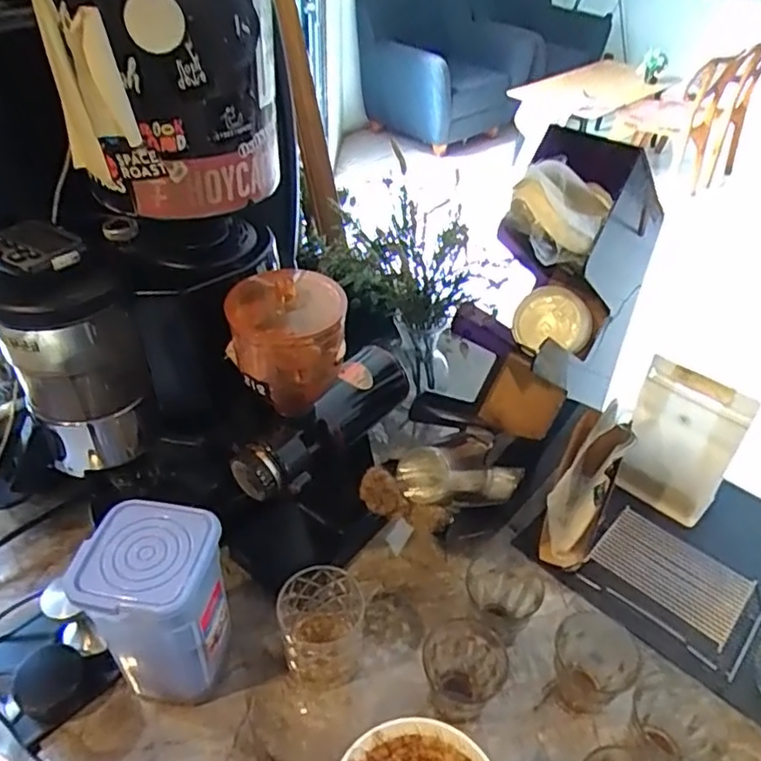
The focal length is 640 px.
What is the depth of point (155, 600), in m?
0.548
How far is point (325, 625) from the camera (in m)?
0.602
